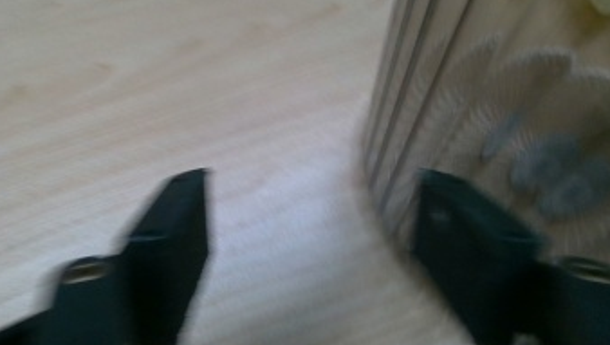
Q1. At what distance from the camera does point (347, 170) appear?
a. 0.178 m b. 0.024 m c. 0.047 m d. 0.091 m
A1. a.

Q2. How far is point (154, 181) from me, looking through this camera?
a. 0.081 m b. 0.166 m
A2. b.

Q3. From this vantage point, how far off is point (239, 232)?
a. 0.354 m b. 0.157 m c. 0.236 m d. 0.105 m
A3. b.

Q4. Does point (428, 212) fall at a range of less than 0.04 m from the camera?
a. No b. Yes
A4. a.

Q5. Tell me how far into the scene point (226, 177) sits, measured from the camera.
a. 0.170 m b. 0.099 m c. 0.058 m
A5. a.

